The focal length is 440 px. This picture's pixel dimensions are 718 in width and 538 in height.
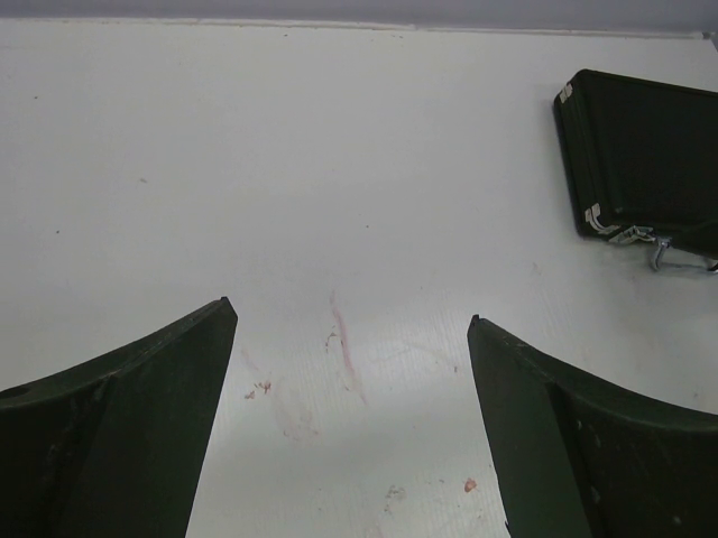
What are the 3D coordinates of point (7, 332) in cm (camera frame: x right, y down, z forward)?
(-29.6, 4.8, 36.2)

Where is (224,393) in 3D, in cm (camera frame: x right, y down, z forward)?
(-12.0, 10.5, 38.4)

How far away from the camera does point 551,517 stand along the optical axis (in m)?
0.088

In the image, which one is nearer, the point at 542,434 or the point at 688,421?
the point at 688,421

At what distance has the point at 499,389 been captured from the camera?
0.118m

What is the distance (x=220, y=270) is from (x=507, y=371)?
0.352 meters

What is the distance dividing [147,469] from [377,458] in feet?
1.091

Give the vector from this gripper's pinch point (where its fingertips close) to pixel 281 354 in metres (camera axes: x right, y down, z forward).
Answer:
(-0.068, 0.055, 0.256)

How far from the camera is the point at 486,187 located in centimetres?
51.9

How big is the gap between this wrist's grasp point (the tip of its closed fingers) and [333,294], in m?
0.287

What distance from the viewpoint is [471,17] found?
1.961ft

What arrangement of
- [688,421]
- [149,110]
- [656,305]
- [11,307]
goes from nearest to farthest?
[688,421]
[11,307]
[149,110]
[656,305]

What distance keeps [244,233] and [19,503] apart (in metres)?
0.389

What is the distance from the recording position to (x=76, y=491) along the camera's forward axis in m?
0.069

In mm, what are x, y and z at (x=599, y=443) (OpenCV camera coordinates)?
(38, 27, 70)

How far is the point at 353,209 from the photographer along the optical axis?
47.1cm

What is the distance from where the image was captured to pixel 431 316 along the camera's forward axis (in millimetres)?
451

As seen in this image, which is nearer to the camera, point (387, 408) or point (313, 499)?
point (313, 499)

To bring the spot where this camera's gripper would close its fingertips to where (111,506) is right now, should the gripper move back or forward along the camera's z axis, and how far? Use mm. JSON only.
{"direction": "back", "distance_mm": 71}

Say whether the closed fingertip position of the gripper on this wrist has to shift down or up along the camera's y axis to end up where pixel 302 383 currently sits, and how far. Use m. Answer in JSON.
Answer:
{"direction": "down", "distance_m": 0.081}

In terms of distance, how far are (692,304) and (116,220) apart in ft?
2.150

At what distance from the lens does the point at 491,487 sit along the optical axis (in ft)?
1.341

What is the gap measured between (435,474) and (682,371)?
0.323 m

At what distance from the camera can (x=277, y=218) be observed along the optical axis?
0.449m

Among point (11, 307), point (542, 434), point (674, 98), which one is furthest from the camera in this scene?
point (674, 98)

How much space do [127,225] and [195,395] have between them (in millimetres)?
351

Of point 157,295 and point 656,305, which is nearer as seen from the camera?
point 157,295
